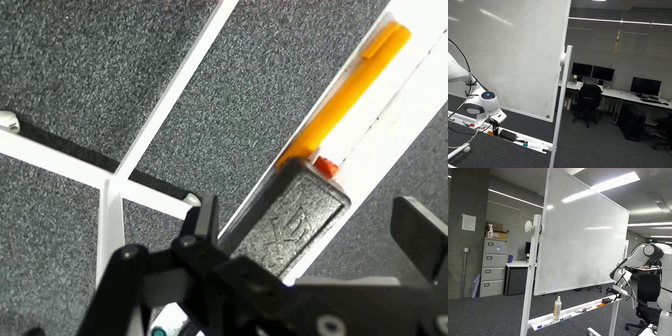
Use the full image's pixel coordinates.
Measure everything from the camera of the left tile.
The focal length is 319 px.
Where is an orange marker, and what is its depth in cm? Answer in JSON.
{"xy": [348, 94], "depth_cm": 23.9}
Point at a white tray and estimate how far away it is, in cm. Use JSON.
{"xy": [406, 117], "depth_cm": 26.6}
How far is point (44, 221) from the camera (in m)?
1.017
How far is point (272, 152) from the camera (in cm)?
120.7
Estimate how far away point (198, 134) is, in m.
1.069
